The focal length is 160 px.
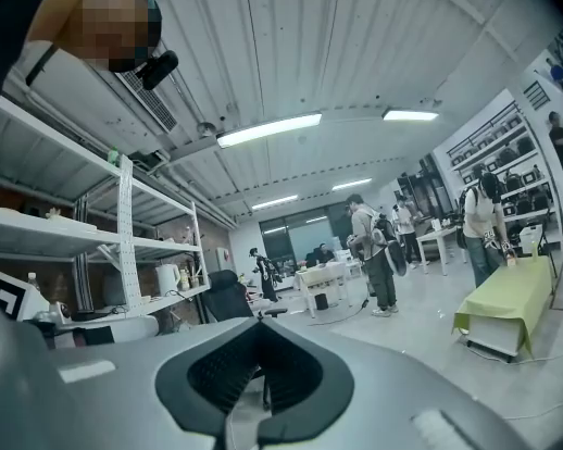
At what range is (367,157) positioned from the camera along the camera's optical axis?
11.587 ft

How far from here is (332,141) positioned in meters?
2.75

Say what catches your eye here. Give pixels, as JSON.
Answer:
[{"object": "yellow-green cart", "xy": [503, 299]}]

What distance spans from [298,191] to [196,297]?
3.40m

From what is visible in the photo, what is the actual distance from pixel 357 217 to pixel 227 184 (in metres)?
2.49

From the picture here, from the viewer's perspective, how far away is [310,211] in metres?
4.69

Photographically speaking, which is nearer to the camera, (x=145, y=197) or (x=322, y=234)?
(x=145, y=197)

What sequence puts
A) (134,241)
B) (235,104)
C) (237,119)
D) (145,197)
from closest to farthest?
(134,241) < (145,197) < (235,104) < (237,119)

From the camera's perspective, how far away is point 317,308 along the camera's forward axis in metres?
2.70

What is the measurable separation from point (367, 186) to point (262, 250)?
3.52 metres

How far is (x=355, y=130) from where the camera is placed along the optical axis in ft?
8.35

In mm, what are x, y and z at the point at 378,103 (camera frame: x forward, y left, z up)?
(1956, -1440, 1755)

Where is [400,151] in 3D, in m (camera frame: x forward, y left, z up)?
(3.518, -2.963, 1.828)

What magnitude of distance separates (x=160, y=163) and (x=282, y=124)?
142.7 cm

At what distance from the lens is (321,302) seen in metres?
2.67

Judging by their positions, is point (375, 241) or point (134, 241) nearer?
point (134, 241)

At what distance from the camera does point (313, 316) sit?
2.37 meters

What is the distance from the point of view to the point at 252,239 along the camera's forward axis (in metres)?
4.53
